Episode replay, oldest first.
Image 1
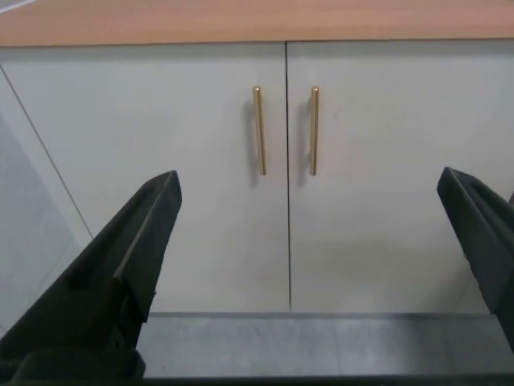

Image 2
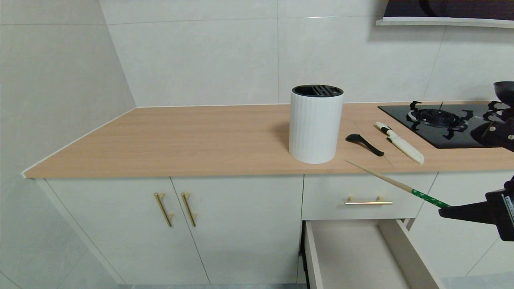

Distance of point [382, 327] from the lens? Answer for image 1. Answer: Roughly 36.5 in from the viewpoint.
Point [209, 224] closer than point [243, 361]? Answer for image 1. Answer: yes
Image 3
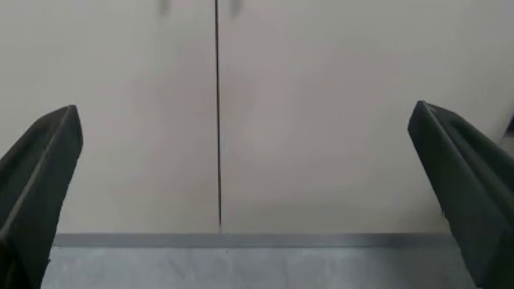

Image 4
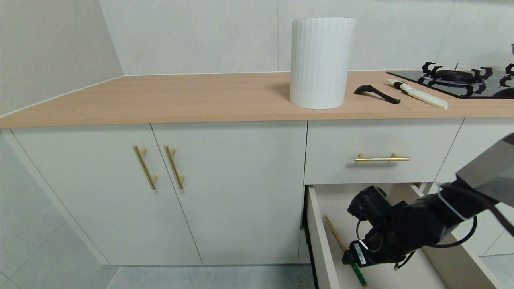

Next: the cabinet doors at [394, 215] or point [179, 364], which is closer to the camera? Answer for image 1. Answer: The closer one is the cabinet doors at [394, 215].
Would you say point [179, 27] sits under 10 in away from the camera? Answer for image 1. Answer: no
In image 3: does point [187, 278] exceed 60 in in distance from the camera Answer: no
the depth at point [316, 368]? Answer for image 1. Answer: I'd estimate 34.0 in.
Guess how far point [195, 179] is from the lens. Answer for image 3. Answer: About 27.0 in.
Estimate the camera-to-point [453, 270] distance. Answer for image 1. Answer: 28.9 in or so.
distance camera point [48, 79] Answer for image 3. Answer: That's 21.7 in.
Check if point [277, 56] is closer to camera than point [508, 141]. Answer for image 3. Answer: yes
